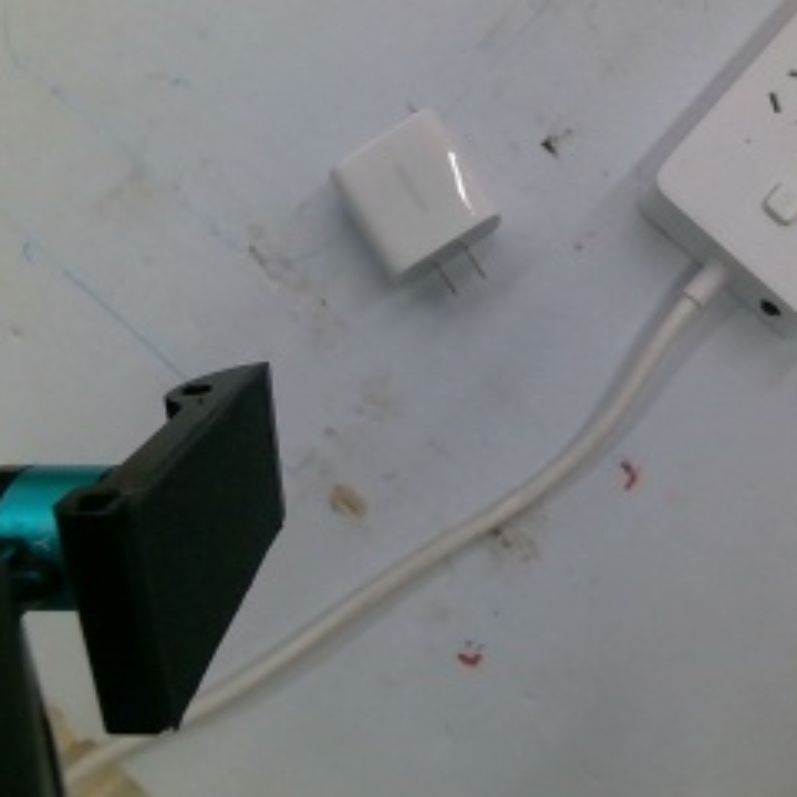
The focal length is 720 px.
What distance separates the white charger at (x=423, y=210) from the camera?
a) 10.4 inches
b) 5.2 inches
c) 1.3 inches
d) 2.6 inches
a)
Planning a pinch grasp on the white charger at (x=423, y=210): how wide is it?
a) 1.2 inches
b) 4.1 inches
c) 2.7 inches
d) 1.8 inches
d)
